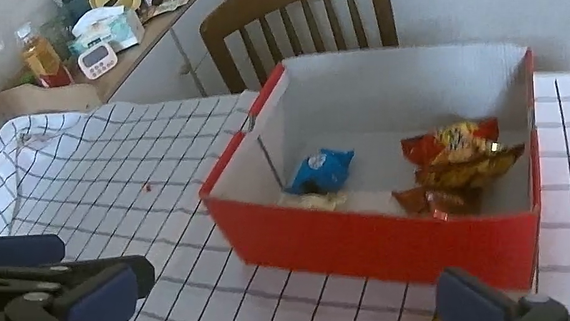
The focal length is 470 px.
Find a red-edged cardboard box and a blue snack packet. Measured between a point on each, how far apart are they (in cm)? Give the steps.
Red-edged cardboard box: at (362, 101), depth ≈ 52.6 cm
Blue snack packet: at (323, 172), depth ≈ 46.0 cm
Gap across the image ≈ 9.3 cm
Depth gap = 52.6 − 46.0 = 6.6 cm
Straight-line distance = √(gap across the image² + depth gap²) = √(9.3² + 6.6²) = 11.4 cm
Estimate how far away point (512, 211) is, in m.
0.40
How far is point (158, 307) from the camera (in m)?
0.46
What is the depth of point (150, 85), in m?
0.98
